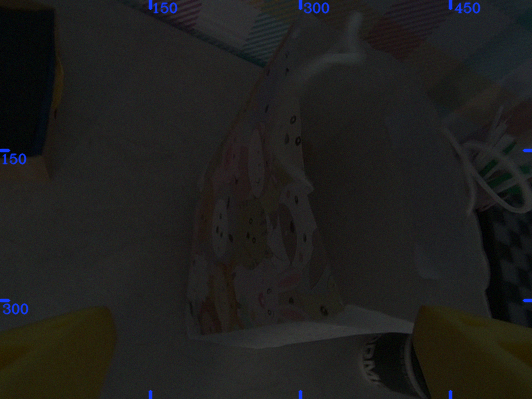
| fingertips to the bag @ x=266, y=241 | 5 in |
